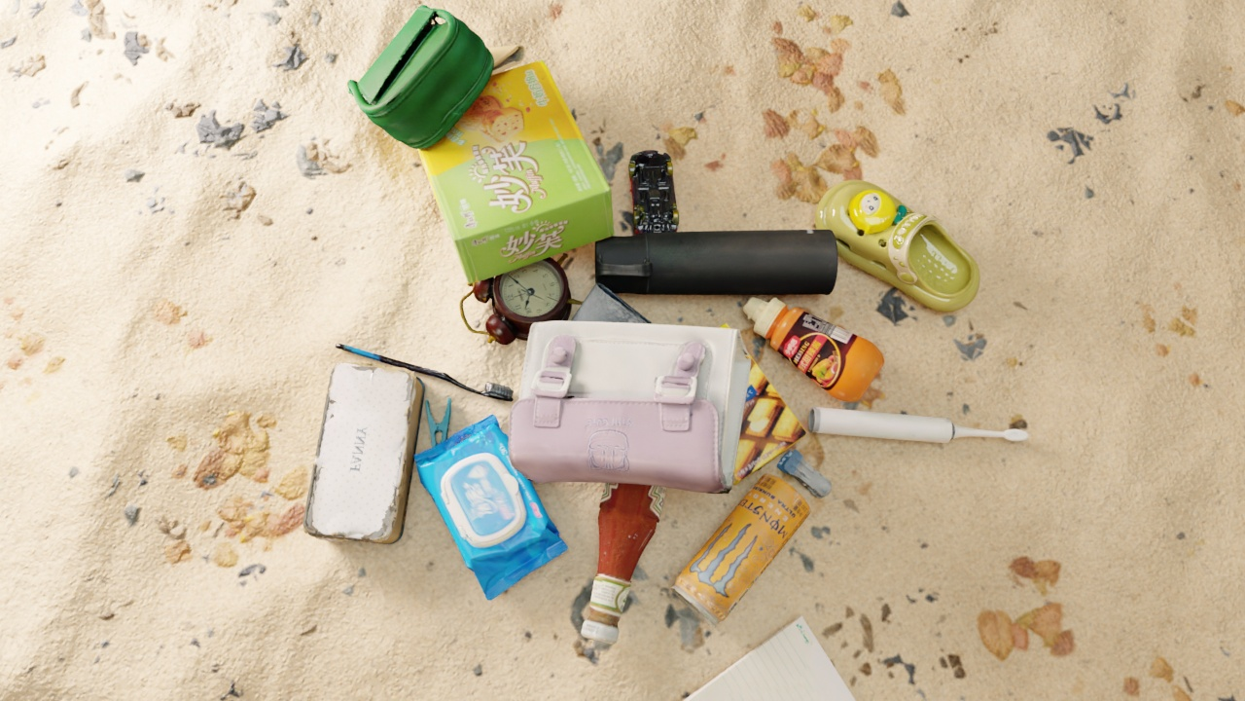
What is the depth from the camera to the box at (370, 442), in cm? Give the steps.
Edge pixels: (379, 368), (350, 540)
Actual size parallel to the image plane: about 16.8 cm
Apparent size = sqrt((379 - 350)^2 + (540 - 368)^2) = 174 px
Focal length: about 890 px
Depth = focal length * actual size / apparent size = 890 * 16.8 / 174 = 85.9 cm
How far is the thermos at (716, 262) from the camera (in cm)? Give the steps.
Edge pixels: (595, 262), (838, 262)
Actual size parallel to the image plane: about 24.7 cm
Apparent size = 838 - 595 = 243 px
Depth = focal length * actual size / apparent size = 890 * 24.7 / 243 = 90.5 cm
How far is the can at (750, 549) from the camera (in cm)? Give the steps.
Edge pixels: (794, 488), (693, 607)
Actual size parallel to the image plane: about 14.8 cm
Apparent size = sqrt((794 - 693)^2 + (607 - 488)^2) = 156 px
Depth = focal length * actual size / apparent size = 890 * 14.8 / 156 = 84.4 cm
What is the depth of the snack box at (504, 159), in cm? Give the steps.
Edge pixels: (495, 73), (567, 252)
Actual size parallel to the image plane: about 19.5 cm
Apparent size = sqrt((567 - 495)^2 + (252 - 73)^2) = 193 px
Depth = focal length * actual size / apparent size = 890 * 19.5 / 193 = 89.9 cm
